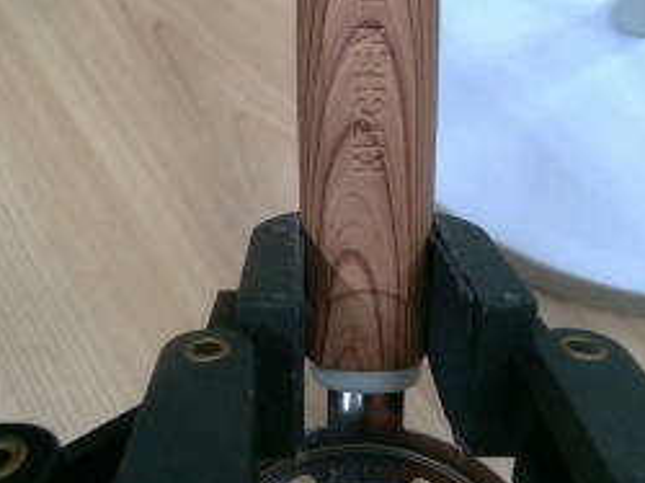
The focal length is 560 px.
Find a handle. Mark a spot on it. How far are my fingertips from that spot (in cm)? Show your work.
Where the fingertips would meet: pixel (375, 277), depth ≈ 11.2 cm
Handle: pixel (370, 130), depth ≈ 9.1 cm
Ahead = object depth - fingertip depth = 9.1 - 11.2 = -2.1 cm
Right of the fingertips ≈ -0.3 cm
Down from the fingertips ≈ -2.5 cm
Total distance = √(ahead² + right² + down²) = √((-2.1)² + (-0.3)² + (-2.5)²) = 3.3 cm
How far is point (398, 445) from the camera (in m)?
0.09
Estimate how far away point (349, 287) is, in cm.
9.3
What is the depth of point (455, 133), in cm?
17.3
